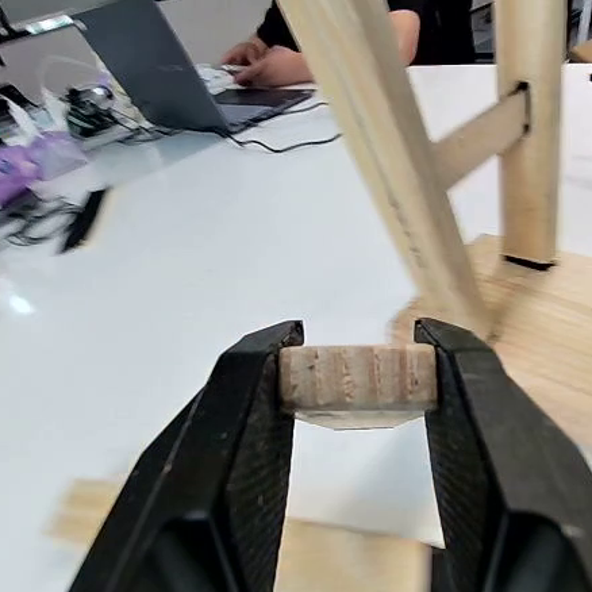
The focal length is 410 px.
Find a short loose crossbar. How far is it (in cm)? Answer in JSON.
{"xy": [358, 376], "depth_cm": 8.1}
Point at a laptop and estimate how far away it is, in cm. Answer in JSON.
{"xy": [170, 64], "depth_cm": 72.6}
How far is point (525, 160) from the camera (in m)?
0.249
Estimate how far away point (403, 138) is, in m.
0.168
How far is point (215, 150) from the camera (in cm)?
73.7
